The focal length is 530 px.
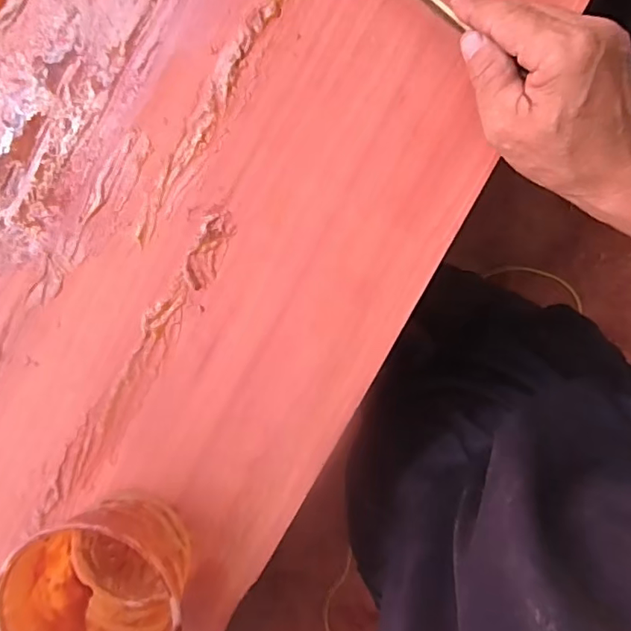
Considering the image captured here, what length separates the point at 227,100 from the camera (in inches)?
14.07

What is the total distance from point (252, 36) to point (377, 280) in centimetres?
18.8

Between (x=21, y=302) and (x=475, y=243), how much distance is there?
3.810 feet

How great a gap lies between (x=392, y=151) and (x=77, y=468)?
32.4cm

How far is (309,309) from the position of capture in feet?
1.228

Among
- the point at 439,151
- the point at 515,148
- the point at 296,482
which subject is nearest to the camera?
the point at 515,148

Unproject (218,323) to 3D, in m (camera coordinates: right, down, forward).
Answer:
(-0.070, 0.005, 0.376)

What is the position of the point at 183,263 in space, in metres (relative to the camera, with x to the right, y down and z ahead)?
(-0.094, -0.037, 0.372)

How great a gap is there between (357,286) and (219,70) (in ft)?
0.581

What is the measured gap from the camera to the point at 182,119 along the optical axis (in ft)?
1.181

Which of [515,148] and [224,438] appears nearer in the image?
[515,148]

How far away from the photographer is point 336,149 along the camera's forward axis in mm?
357

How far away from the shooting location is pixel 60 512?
1.321ft

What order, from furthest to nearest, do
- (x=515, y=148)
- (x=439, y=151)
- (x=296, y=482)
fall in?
(x=296, y=482), (x=439, y=151), (x=515, y=148)

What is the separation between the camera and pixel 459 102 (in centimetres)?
34.6

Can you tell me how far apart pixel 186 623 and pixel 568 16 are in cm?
46.5

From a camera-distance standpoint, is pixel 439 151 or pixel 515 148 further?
pixel 439 151

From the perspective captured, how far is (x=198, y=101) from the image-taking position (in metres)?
0.358

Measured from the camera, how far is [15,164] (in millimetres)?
372

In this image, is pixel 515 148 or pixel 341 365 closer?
pixel 515 148

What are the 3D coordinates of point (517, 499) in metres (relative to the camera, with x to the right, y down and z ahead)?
(0.099, 0.090, 0.269)

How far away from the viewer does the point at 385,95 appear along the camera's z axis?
353 millimetres

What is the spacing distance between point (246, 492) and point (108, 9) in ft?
1.173
